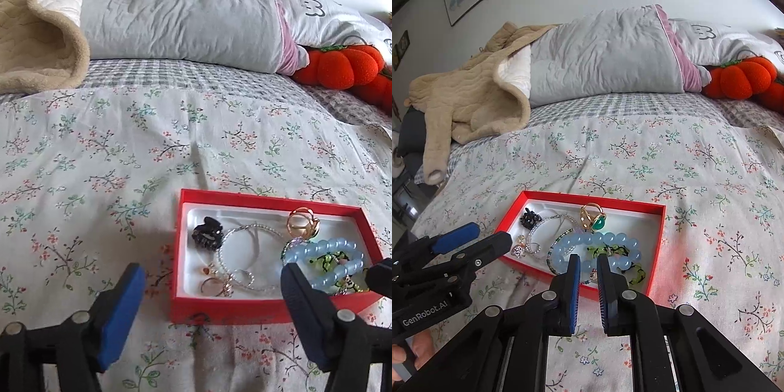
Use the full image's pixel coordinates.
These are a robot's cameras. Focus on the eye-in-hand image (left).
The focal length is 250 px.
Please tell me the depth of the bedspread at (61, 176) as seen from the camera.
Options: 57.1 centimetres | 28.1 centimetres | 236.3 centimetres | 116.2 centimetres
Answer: 28.1 centimetres
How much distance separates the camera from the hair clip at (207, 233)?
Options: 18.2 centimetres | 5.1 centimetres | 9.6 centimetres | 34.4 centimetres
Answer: 18.2 centimetres
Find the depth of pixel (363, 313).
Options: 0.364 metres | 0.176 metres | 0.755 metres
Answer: 0.176 metres
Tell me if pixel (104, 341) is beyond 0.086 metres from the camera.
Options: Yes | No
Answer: No
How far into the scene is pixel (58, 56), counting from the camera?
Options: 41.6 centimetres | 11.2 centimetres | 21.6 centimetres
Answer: 41.6 centimetres
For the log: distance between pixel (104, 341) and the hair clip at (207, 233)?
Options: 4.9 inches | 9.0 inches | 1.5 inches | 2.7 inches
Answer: 4.9 inches
